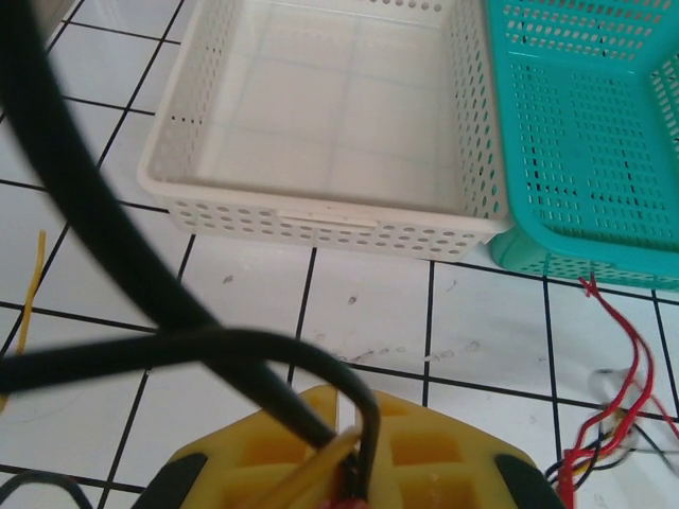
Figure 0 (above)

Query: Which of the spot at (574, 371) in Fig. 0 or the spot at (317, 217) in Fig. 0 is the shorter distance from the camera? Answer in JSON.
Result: {"answer": "spot at (317, 217) in Fig. 0"}
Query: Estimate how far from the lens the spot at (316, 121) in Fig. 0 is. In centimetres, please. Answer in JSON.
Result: {"answer_cm": 40.6}
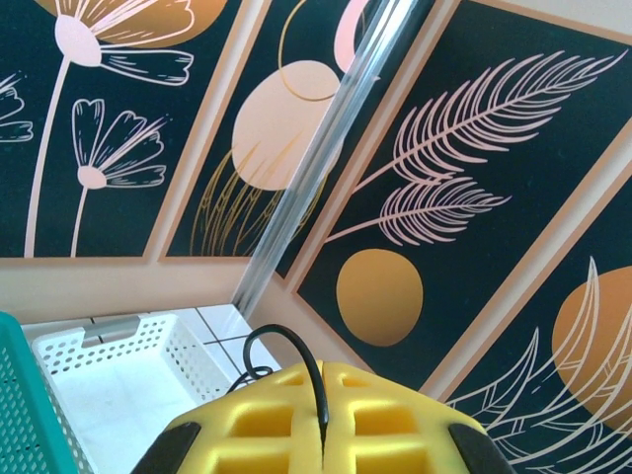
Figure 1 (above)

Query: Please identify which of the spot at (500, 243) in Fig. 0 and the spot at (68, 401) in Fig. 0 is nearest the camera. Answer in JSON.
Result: {"answer": "spot at (68, 401) in Fig. 0"}
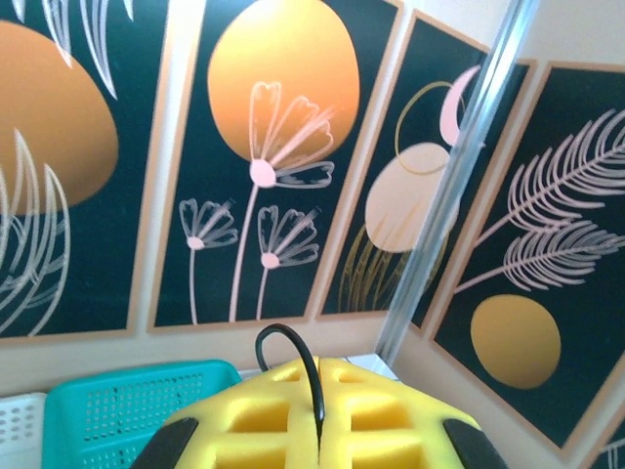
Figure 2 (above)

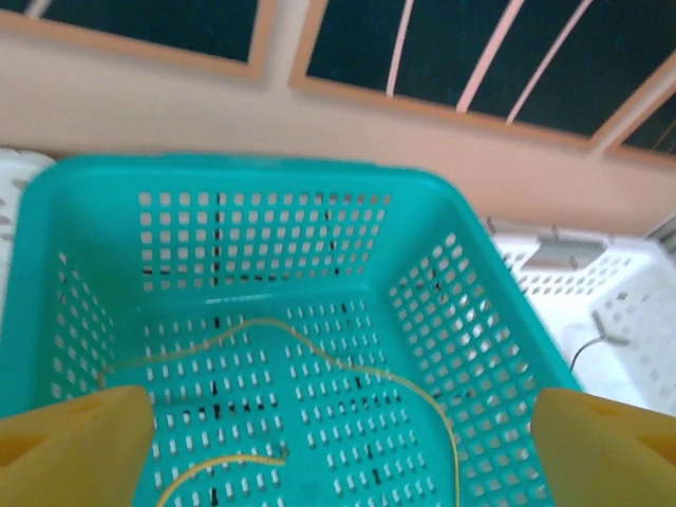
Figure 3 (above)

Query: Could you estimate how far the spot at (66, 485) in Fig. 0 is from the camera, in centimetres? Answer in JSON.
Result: {"answer_cm": 26.0}
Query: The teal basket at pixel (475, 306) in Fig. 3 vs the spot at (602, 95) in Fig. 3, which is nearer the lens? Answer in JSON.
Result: {"answer": "teal basket at pixel (475, 306) in Fig. 3"}
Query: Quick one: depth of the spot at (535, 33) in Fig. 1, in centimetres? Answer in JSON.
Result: {"answer_cm": 55.7}
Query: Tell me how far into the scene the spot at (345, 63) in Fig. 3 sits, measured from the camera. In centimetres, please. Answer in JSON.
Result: {"answer_cm": 31.3}
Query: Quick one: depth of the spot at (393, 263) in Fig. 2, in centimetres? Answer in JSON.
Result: {"answer_cm": 90.1}
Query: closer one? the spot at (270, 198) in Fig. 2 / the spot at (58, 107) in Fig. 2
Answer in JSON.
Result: {"answer": "spot at (58, 107) in Fig. 2"}
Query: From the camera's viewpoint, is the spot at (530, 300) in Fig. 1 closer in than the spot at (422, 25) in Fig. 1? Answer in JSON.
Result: {"answer": true}
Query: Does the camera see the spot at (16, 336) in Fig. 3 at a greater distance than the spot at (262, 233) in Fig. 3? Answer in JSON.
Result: {"answer": false}
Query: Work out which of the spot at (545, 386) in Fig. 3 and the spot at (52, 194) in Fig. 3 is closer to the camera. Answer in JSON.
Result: {"answer": "spot at (52, 194) in Fig. 3"}
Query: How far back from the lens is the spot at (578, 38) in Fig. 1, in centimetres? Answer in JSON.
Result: {"answer_cm": 52.6}
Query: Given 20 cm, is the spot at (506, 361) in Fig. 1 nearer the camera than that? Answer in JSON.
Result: {"answer": false}
